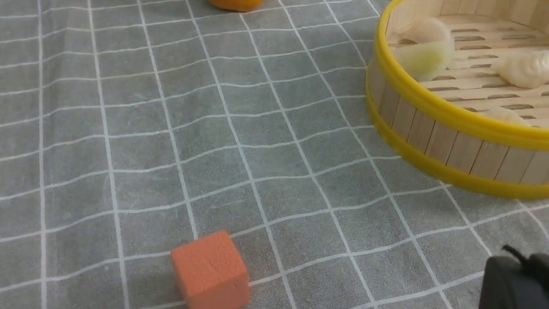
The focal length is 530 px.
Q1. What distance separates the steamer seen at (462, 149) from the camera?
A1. about 0.380 metres

